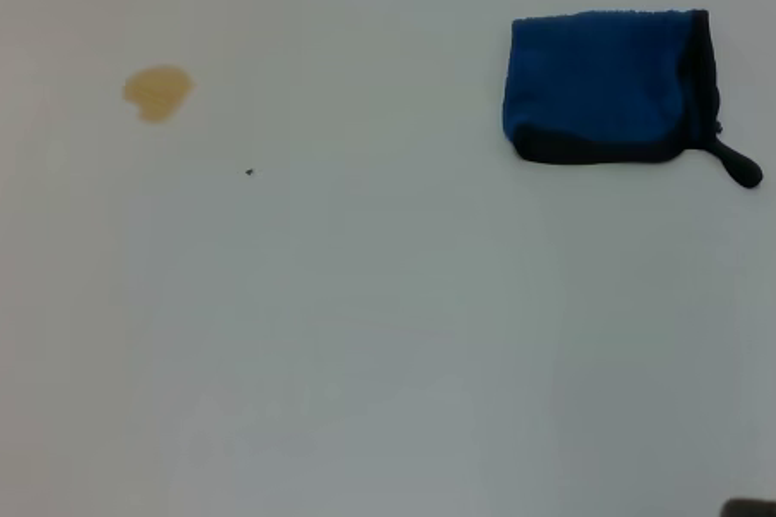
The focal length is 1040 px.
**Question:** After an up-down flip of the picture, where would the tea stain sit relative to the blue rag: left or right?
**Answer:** Left.

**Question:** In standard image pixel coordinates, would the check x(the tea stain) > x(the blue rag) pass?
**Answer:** No.

